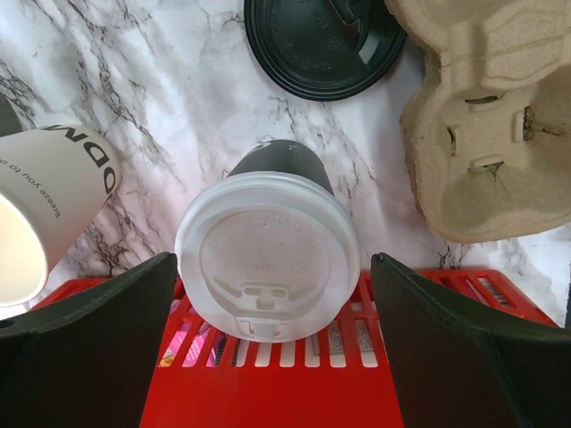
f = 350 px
**How far away does the red basket at (296,383) sit from the point where this was shot? Answer in a sentence.**
I'd estimate 0.191 m.

**Please estimate how far the brown cup carrier at (486,124) lies ahead of the gripper tips along its pointing axis. Tell me briefly.**
Roughly 0.100 m.

**Where does the white lid at (266,247) sit laterally compared with the fingertips? Tell me briefly.**
0.003 m to the left or so.

**What's the remaining forward stroke to the white lid at (266,247)? Tell me briefly.**
0.006 m.

**State the lateral offset of the red basket at (296,383) with respect to the gripper tips. Tell me briefly.**
0.011 m to the right.

**How far across, left or right, is the brown cup carrier at (486,124) from the jaws? Tell me briefly.**
Something like 0.129 m to the right.

